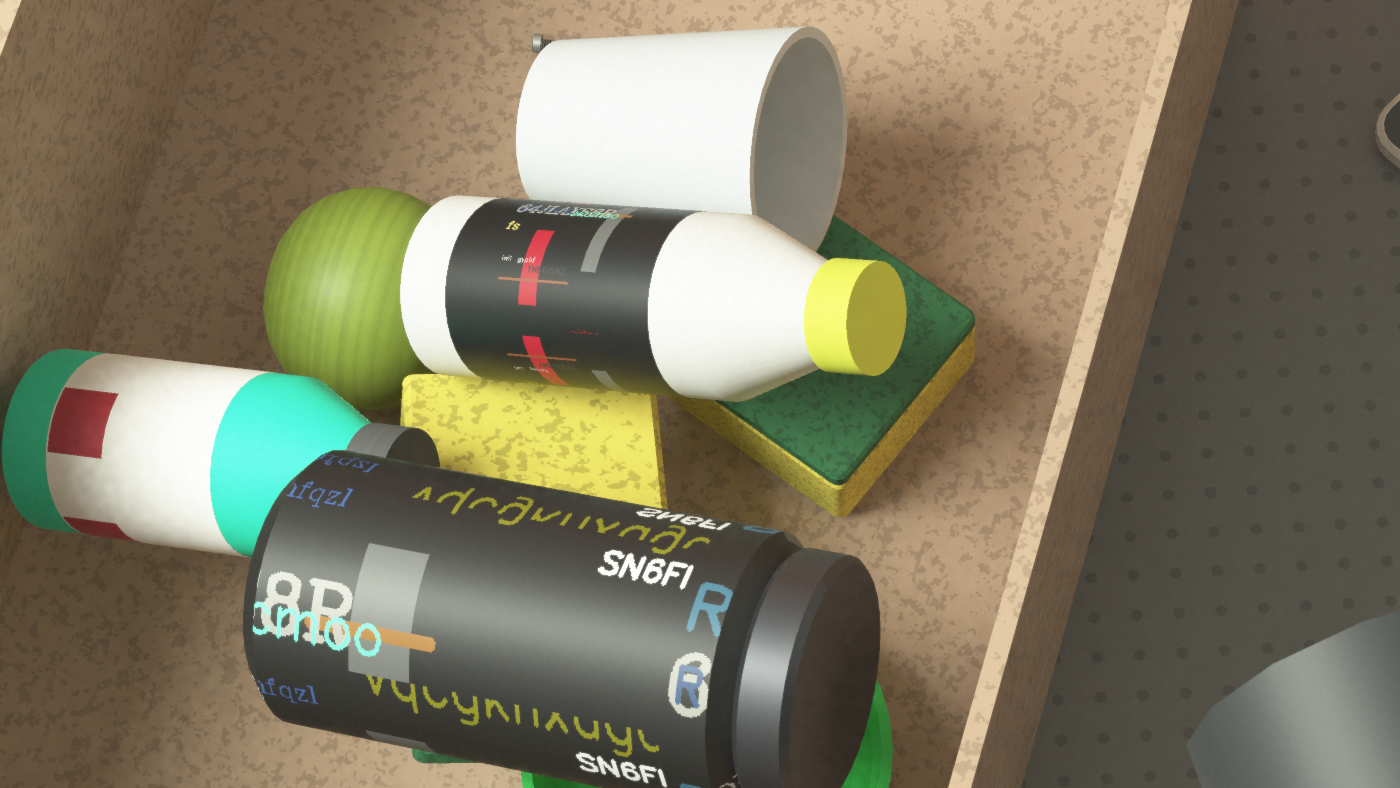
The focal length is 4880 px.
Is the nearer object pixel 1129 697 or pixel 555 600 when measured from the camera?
pixel 555 600

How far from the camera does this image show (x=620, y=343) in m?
1.287

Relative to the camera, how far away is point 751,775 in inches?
46.68

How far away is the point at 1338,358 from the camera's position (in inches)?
55.27

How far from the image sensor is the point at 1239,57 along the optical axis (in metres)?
1.442

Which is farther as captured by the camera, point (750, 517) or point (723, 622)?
point (750, 517)

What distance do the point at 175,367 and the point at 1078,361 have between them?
26.0cm

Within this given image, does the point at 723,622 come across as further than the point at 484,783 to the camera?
No

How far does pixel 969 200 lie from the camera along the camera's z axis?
1425 mm

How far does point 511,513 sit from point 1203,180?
30.3 cm

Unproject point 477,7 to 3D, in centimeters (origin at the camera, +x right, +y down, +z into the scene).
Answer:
(-6.6, -11.5, 145.7)

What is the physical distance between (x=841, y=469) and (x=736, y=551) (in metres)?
0.171

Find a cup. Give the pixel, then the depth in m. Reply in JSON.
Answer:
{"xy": [690, 124], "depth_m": 1.338}

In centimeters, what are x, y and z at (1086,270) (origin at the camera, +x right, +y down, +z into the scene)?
(11.2, -3.6, 141.5)

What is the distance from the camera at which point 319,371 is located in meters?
1.367

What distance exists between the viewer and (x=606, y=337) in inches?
50.73

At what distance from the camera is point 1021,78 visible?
144.0 cm

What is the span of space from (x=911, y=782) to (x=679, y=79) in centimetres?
20.5
